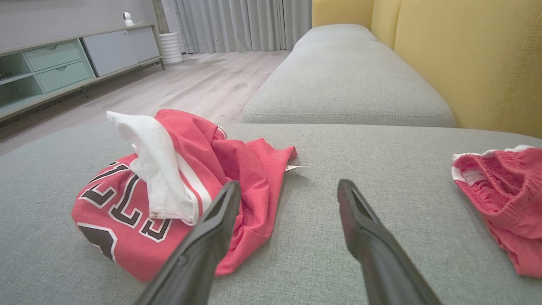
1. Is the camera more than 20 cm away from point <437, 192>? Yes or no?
yes
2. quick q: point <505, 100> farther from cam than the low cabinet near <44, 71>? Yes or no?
no
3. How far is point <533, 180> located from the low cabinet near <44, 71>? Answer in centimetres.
252.1
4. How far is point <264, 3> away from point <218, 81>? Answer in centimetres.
179.5
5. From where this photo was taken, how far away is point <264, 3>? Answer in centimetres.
342.0
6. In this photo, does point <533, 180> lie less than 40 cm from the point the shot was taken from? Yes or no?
yes
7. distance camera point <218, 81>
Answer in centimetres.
233.8
